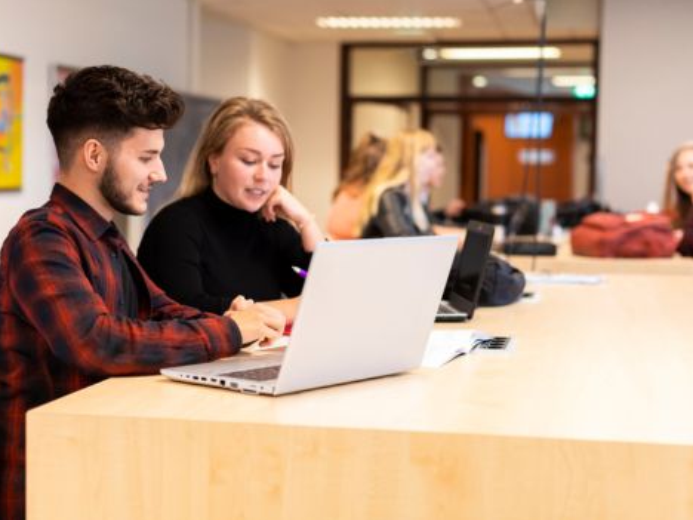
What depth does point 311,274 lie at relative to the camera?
1.77 meters

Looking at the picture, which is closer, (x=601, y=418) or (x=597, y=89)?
(x=601, y=418)

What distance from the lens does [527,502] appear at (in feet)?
5.47

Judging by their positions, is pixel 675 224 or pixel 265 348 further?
pixel 675 224

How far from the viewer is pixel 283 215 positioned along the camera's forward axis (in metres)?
3.07

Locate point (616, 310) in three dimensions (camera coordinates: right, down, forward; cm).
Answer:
(74, 14, 325)

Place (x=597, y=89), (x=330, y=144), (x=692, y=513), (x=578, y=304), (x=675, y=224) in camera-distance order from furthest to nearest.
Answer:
1. (x=330, y=144)
2. (x=597, y=89)
3. (x=675, y=224)
4. (x=578, y=304)
5. (x=692, y=513)

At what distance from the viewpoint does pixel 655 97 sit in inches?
319

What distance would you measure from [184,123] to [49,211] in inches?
231

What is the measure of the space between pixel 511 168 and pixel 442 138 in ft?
13.1

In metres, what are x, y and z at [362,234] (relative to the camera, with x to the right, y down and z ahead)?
(0.07, -0.12, 5.49)

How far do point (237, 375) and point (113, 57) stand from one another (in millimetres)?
5258

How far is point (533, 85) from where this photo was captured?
11480 mm

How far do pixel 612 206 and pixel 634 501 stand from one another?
6.69 m

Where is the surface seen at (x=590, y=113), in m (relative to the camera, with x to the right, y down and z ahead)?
(2.32, -1.39, 11.32)

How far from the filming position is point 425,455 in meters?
1.67

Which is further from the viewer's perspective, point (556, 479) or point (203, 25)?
point (203, 25)

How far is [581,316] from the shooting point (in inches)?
122

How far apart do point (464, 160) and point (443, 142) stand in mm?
691

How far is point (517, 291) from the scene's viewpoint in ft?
10.9

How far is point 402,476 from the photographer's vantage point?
168cm

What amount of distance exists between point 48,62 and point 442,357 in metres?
4.23

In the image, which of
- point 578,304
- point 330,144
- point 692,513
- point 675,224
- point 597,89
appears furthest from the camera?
point 330,144
